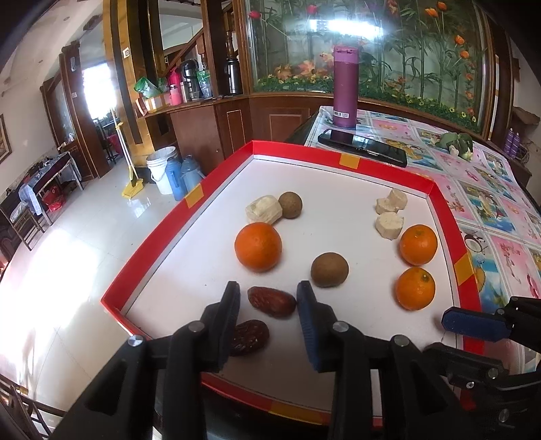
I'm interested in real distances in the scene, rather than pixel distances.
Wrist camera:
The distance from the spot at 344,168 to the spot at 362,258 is 141 mm.
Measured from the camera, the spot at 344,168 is 249 mm away.
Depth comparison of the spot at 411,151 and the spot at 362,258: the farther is the spot at 411,151.
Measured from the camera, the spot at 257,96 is 1187 mm away.
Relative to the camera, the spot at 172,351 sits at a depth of 62 mm.
